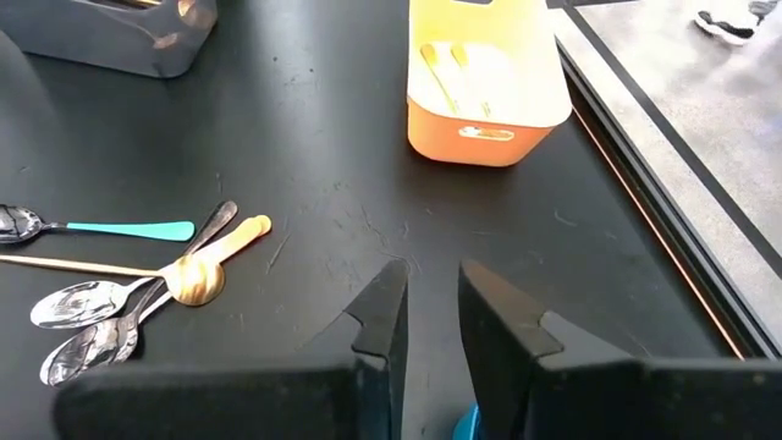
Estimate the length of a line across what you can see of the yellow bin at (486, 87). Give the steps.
True size ≈ 14.6 cm
Edges: (408, 83), (565, 83)
Size in the image = 565 - 408 = 157 px
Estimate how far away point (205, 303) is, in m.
0.319
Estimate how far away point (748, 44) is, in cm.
192.8
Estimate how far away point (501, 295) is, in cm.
8.3
